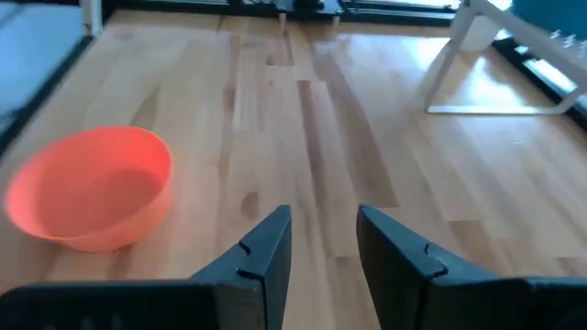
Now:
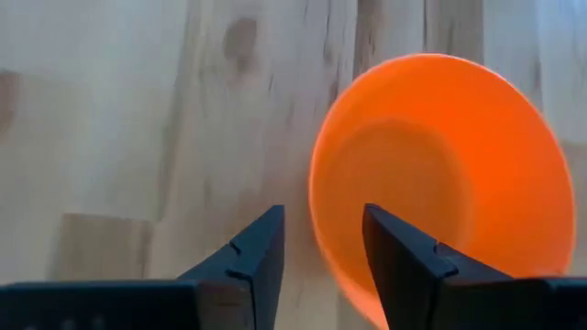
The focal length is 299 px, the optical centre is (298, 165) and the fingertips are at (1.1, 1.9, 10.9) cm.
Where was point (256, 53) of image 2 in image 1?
[259, 210]
